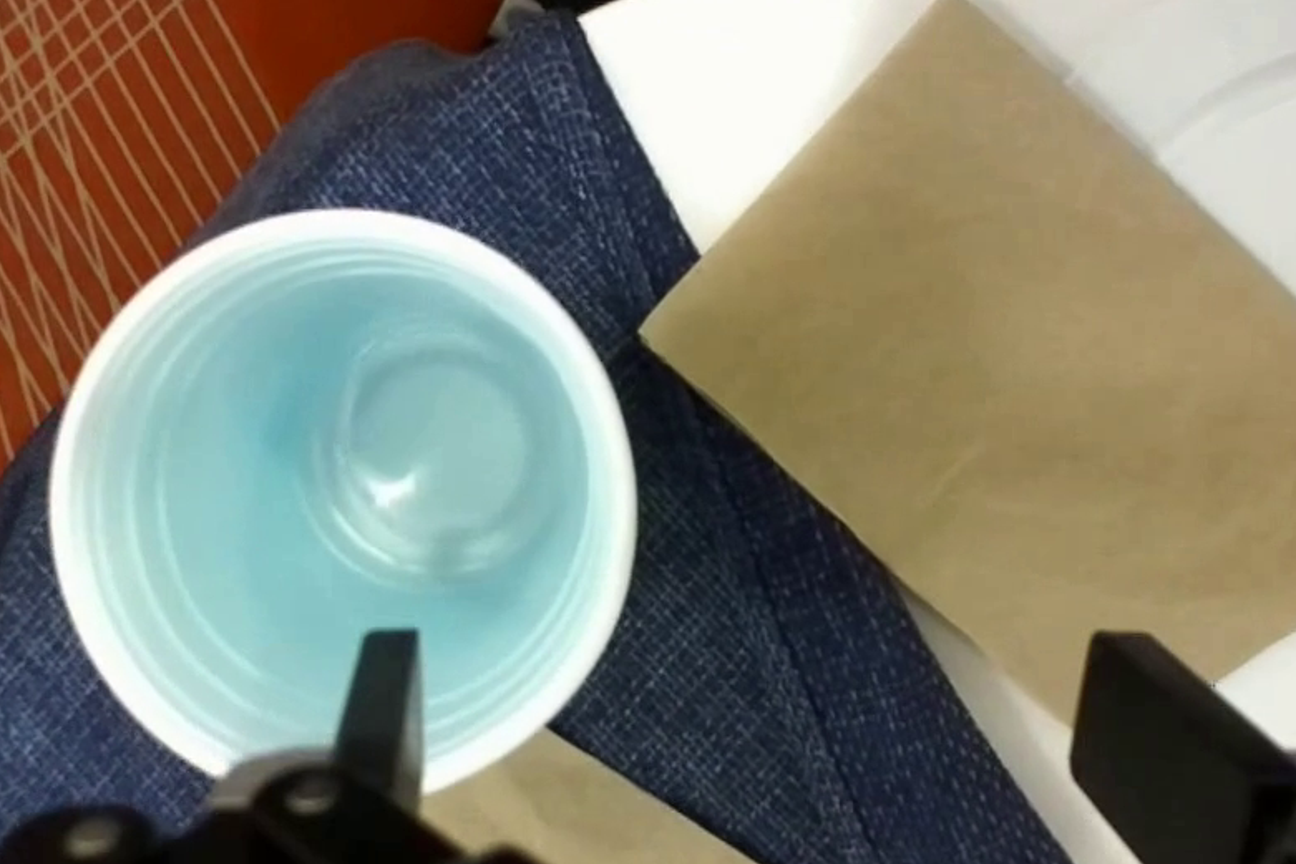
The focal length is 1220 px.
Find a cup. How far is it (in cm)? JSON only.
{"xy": [342, 470], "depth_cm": 30.6}
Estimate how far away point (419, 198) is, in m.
0.298
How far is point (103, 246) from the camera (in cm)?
57.2
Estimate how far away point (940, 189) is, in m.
0.283
